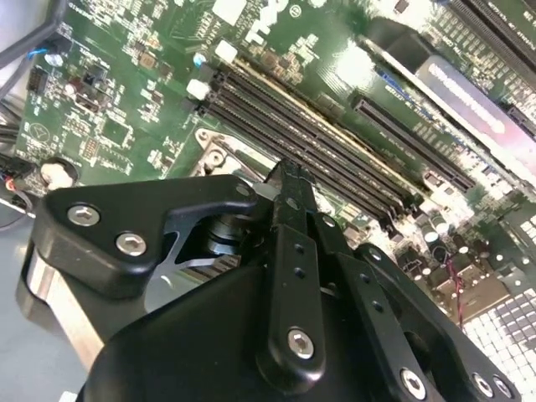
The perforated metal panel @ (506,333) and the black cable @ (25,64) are 298 millimeters apart.
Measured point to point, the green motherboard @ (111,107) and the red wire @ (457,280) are 247 millimeters apart.
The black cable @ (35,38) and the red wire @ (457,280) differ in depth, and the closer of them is the black cable.
